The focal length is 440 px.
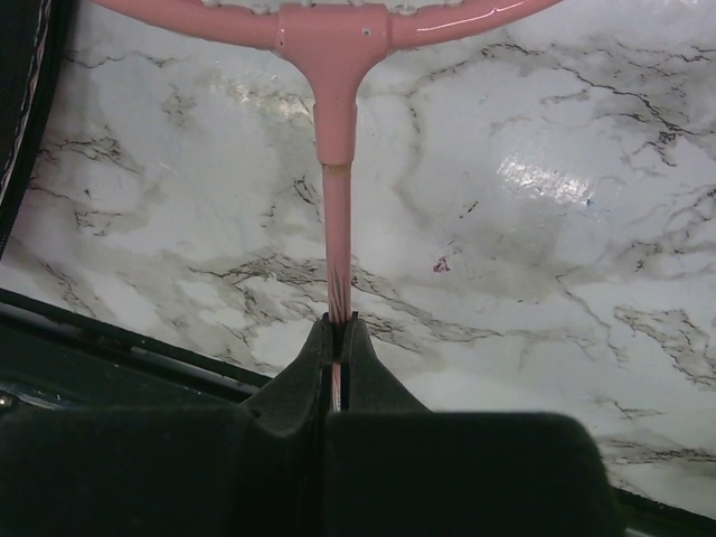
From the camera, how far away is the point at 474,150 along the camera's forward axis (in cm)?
16.8

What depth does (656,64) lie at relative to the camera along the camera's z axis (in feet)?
0.469

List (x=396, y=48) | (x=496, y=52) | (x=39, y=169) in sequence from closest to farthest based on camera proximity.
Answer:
(x=396, y=48) → (x=496, y=52) → (x=39, y=169)

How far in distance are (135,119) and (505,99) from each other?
15.0 centimetres

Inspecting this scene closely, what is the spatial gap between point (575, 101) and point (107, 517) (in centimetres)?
17.2

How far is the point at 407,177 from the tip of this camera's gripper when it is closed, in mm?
70

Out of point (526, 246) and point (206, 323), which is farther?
point (206, 323)

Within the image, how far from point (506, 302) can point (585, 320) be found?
0.037 meters

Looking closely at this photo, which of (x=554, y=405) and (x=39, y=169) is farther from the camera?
(x=554, y=405)

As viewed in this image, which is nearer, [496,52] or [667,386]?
[496,52]

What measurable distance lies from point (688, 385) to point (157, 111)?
10.78 inches

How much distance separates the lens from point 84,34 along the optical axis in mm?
170

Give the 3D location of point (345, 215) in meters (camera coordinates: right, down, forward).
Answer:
(-0.004, -0.014, 0.111)

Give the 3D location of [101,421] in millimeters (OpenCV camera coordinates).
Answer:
(-20, 12, 34)

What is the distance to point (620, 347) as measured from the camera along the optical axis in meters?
0.205

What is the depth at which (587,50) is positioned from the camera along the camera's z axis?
144 millimetres

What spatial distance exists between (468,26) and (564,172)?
10.1cm

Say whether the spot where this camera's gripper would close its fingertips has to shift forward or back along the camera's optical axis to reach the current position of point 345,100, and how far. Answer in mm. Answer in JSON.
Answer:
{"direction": "back", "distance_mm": 59}

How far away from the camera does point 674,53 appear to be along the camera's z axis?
14.1cm

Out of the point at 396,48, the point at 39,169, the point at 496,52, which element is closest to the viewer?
the point at 396,48

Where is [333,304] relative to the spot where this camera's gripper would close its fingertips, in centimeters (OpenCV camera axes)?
(-0.2, -0.9, -1.7)

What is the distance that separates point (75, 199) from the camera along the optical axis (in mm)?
214

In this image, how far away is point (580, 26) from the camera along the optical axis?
0.141 meters

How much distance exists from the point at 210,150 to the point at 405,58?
0.090 meters

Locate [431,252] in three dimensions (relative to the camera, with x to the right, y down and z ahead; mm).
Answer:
(31, -8, 195)

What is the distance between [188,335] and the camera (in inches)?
9.92

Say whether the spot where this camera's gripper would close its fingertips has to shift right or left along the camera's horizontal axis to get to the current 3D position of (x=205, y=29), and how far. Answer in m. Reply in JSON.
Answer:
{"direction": "left", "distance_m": 0.023}
